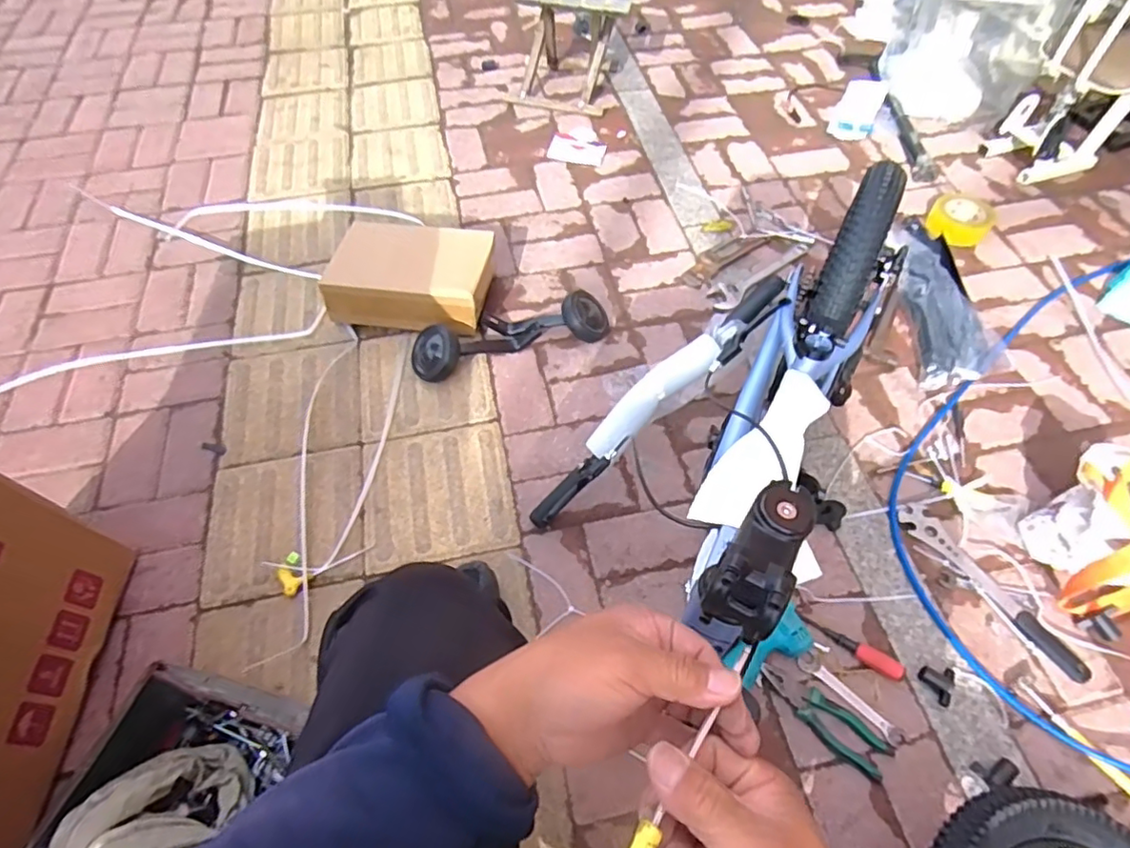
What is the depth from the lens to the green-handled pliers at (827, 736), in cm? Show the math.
Edge pixels: (763, 671), (882, 774)
True span parallel to the image plane: about 21.1 cm
Span in the image = sqrt((882 - 763)^2 + (774 - 671)^2) = 157 px
Focal length: about 590 px
Depth = focal length * true span / span in the image = 590 * 21.1 / 157 = 79.3 cm
